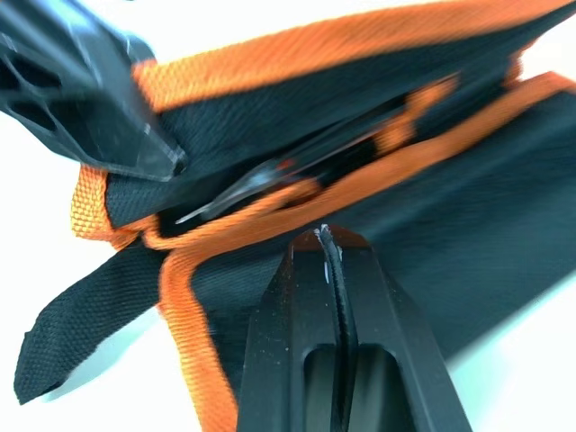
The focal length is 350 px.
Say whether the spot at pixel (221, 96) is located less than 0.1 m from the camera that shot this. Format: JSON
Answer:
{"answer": true}
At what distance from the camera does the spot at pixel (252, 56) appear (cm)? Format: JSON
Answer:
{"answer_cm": 7.2}
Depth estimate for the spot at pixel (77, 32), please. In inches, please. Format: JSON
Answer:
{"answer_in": 2.6}
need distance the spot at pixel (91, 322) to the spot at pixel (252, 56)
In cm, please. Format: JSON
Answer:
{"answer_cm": 8.4}
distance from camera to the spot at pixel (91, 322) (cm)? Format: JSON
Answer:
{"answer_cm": 9.9}
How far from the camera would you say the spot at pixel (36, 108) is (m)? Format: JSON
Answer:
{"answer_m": 0.071}
